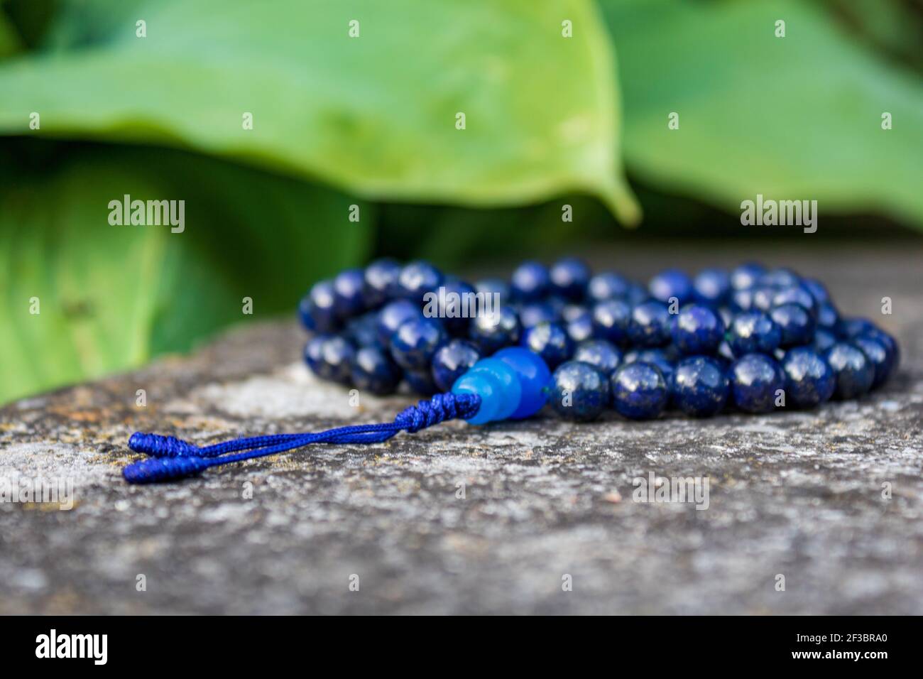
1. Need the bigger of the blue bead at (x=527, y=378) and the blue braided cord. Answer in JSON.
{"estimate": "blue braided cord"}
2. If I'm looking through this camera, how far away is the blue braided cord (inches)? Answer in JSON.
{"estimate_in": 8}
